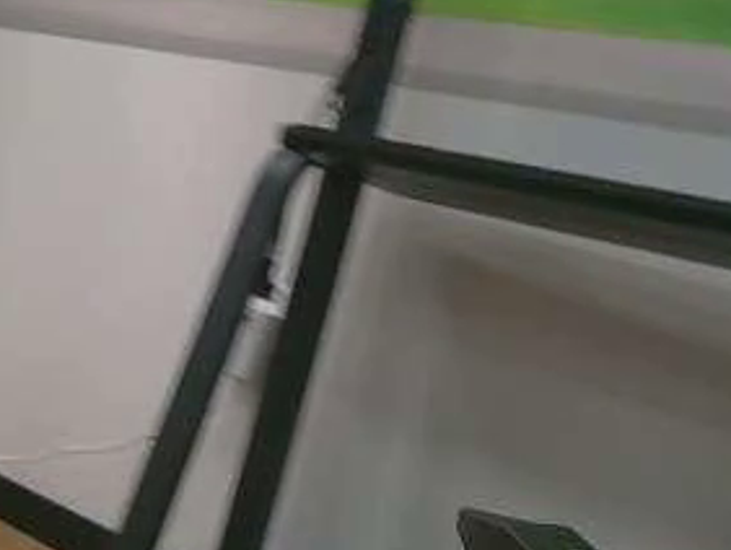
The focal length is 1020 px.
Input: What depth does the camera see pixel (x=79, y=325) at? Measure in centimeters.
Output: 134.8
Input: Which is closer: pixel (x=55, y=169), pixel (x=662, y=86)?
Output: pixel (x=662, y=86)
Input: Between pixel (x=662, y=86) and pixel (x=79, y=325), how far is it? Measure in centimeters.
Output: 77.3
Input: Find the distance between pixel (x=195, y=315) and the camera. Measure in centimeters.
Output: 127.4
